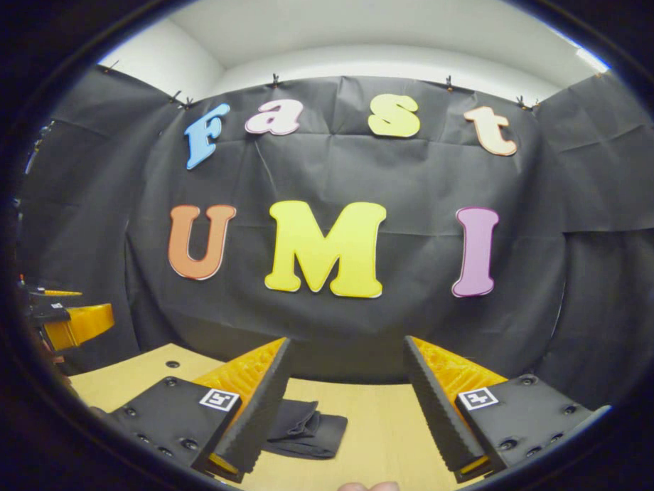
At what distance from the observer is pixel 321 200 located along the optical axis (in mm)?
687

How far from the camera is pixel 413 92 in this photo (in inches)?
28.88

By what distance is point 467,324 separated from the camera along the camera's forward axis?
1.995 ft

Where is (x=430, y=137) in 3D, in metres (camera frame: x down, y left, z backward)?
(-0.457, -0.372, -0.693)

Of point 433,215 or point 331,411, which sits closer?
point 331,411

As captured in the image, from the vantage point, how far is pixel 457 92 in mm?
720

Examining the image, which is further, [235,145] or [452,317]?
[235,145]

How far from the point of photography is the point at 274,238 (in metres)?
0.690

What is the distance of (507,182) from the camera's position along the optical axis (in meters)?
0.617

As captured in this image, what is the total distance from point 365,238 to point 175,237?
25.25 inches

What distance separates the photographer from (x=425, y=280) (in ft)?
2.030

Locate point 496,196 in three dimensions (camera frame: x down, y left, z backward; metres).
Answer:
(-0.202, -0.587, -0.619)

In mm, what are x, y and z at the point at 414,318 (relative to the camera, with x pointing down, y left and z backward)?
(250, -261, -618)

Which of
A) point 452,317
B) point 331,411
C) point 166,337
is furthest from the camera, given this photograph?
point 166,337

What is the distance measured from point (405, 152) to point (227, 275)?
2.457 feet

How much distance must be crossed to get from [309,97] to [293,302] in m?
0.895

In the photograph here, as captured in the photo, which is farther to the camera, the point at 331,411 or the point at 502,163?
the point at 502,163

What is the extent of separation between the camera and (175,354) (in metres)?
0.644

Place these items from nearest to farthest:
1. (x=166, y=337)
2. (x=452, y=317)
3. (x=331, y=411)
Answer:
(x=331, y=411), (x=452, y=317), (x=166, y=337)

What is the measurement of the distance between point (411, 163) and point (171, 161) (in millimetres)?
947

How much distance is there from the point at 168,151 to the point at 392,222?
983 mm

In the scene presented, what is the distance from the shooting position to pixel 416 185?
66.3 cm

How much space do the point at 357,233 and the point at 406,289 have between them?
0.240 m
